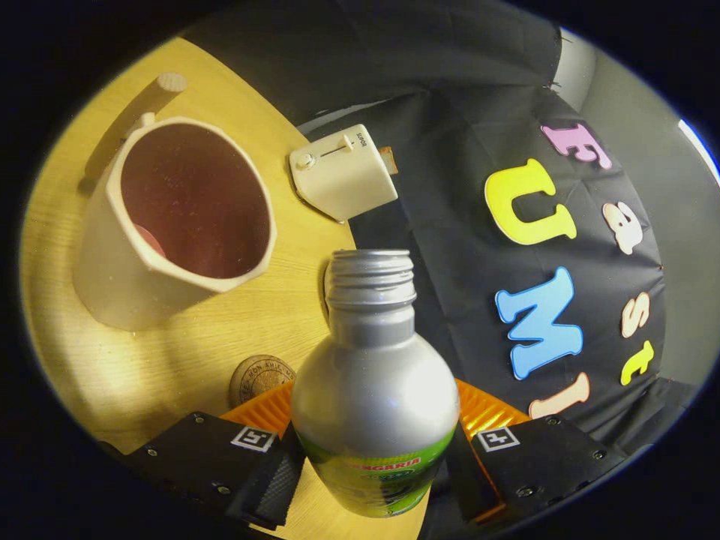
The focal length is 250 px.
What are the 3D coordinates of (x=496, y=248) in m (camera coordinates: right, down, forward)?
(0.379, -0.072, 0.608)

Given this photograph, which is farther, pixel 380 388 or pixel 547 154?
pixel 547 154

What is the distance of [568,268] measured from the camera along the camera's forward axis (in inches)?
21.59

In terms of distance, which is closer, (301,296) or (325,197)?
(301,296)

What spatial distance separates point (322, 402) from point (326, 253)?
1.436 ft

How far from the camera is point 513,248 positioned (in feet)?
1.96

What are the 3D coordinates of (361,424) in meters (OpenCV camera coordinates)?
(0.000, 0.056, 0.063)

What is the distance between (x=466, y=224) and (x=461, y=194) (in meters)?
0.11

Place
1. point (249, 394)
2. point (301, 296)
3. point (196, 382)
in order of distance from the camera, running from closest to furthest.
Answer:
point (196, 382)
point (249, 394)
point (301, 296)

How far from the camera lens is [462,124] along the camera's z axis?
661 millimetres

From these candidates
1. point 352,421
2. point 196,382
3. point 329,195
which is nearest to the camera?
point 352,421

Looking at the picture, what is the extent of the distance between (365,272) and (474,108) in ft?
3.31

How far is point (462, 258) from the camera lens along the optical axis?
0.63 metres

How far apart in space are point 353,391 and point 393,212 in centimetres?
66.3

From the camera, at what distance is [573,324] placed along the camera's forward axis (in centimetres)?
52.5

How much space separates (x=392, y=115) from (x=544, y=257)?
2.451ft

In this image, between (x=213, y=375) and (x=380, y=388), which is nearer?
(x=380, y=388)

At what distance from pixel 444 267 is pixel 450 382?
592 mm

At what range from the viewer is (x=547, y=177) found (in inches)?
23.05

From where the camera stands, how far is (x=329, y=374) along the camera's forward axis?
76 millimetres

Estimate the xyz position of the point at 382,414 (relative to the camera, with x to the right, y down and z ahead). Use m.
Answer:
(0.006, 0.051, 0.064)

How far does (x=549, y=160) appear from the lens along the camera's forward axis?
23.09 inches

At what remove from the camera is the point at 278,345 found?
24.9 cm
